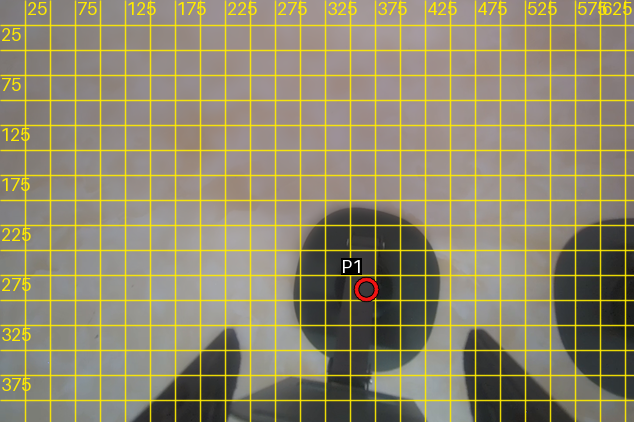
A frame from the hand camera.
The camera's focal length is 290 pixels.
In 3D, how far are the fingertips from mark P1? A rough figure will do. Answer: roughly 2 inches
